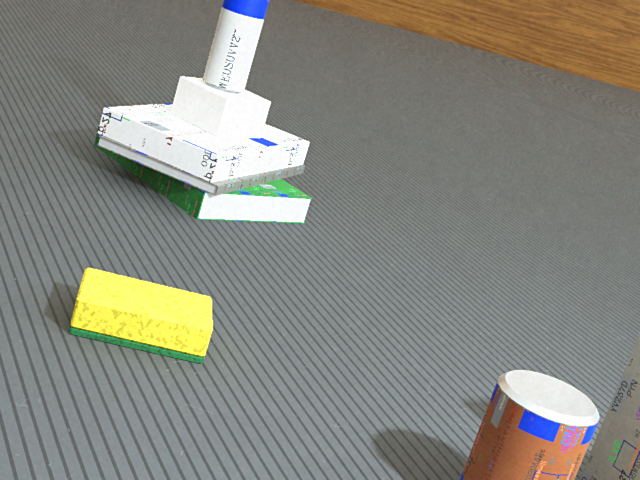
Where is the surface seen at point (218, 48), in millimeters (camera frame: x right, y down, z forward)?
(-123, -232, 1336)

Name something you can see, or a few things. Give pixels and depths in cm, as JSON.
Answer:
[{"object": "sponge", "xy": [142, 316], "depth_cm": 88.8}]

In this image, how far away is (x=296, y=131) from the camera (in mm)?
1895

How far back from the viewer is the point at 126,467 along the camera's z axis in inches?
28.58

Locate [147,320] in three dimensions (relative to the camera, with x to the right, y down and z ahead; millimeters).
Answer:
(-139, 65, 889)

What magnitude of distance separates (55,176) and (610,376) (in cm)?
65.9

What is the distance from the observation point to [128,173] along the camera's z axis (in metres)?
1.361

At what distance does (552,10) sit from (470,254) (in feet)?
10.840

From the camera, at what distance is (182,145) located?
126.5 cm

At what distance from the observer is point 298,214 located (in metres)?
1.372

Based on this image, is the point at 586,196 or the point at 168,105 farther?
the point at 586,196

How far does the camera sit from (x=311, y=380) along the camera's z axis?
0.943m

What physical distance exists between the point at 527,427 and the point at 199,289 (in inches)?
16.54

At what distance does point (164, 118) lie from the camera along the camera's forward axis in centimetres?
134.1

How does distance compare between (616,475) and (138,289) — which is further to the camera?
(138,289)

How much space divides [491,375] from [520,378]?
0.997 feet

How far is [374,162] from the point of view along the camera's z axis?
1.846 meters
